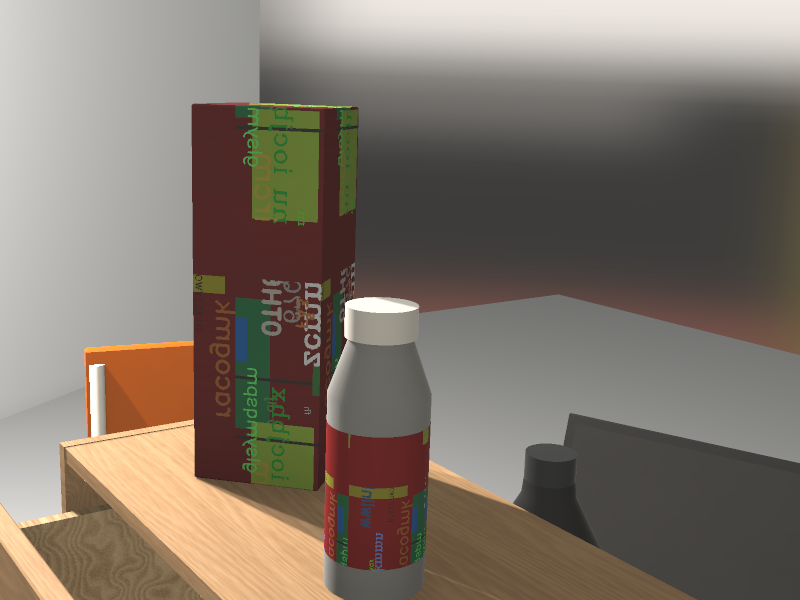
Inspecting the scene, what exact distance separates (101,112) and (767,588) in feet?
13.238

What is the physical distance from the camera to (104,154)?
14.629ft

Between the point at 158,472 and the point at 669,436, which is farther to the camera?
the point at 669,436

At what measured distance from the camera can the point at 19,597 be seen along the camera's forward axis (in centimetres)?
46.0

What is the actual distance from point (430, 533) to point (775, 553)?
50.6cm

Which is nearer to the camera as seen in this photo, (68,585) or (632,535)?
(68,585)

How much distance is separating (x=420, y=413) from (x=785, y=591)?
0.591 metres

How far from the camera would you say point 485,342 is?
554.0 centimetres

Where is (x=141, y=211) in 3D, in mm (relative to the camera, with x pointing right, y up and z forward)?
(-1212, 415, 4751)

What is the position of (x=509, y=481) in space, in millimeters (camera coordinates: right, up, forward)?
(388, -643, 3590)

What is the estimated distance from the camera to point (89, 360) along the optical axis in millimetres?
1923

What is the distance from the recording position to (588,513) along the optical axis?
0.959 meters

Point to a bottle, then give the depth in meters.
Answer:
[377, 455], 0.400 meters

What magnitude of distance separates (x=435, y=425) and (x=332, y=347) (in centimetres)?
366.2

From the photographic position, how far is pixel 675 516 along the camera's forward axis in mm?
917

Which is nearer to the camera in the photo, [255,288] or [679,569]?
[255,288]

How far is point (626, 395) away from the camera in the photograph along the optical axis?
4.658 metres

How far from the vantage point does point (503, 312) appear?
6297 millimetres
